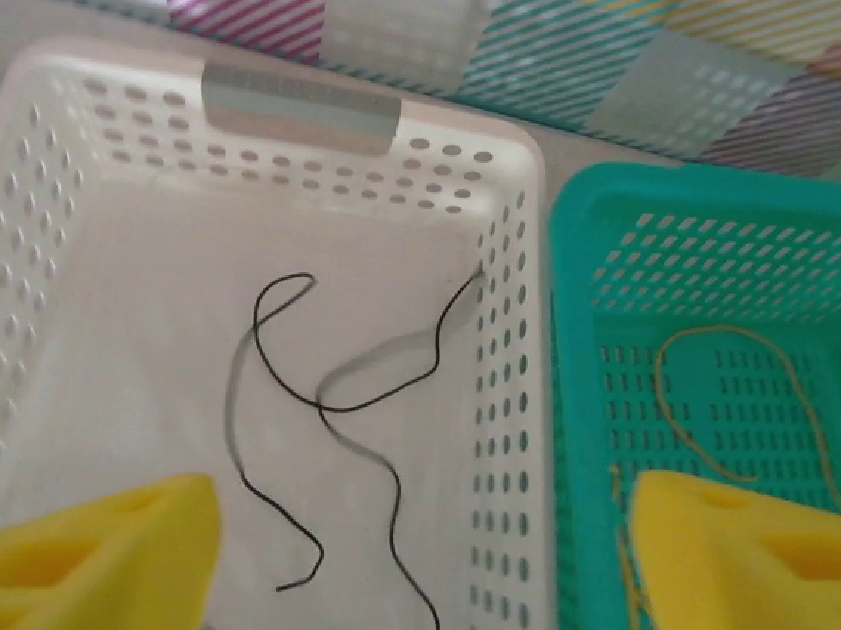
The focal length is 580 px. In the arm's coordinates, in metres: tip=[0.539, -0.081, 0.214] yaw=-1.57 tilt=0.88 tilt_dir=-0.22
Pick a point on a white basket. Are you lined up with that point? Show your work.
White basket: at (510, 297)
Going straight down, the gripper lands at: (317, 520)
Gap right in the picture ~ 0.072 m
Gap up in the picture ~ 0.090 m
Picture right, in the arm's axes = (cos(yaw), sin(yaw)) = (cos(-1.57), sin(-1.57)) = (0.001, -1.000)
Picture up, in the arm's axes = (-sin(yaw), cos(yaw)) = (1.000, 0.001)
Move = gap right * picture right + gap up * picture up = 0.072 * (0.001, -1.000) + 0.090 * (1.000, 0.001) = (0.090, -0.072) m
New position = tip + move = (0.539, -0.081) + (0.090, -0.072) = (0.629, -0.153) m
Length of the move = sqrt(0.090**2 + (-0.072)**2) = 0.115 m
Lined up (within 0.02 m)? 0.115 >= 0.02, so no
